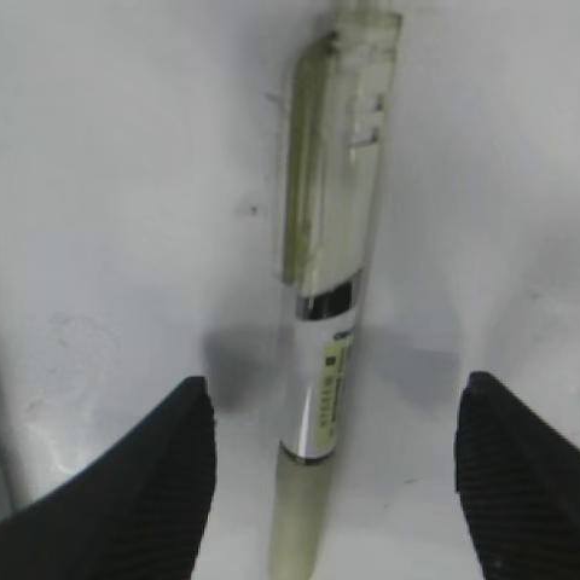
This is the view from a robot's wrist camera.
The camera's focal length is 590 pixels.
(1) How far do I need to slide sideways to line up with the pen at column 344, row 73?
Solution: right 2 millimetres
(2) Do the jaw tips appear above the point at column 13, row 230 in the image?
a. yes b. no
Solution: b.
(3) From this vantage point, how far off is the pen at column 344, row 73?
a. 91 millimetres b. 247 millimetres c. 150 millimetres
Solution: a.
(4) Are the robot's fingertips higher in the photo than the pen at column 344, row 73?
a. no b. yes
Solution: a.
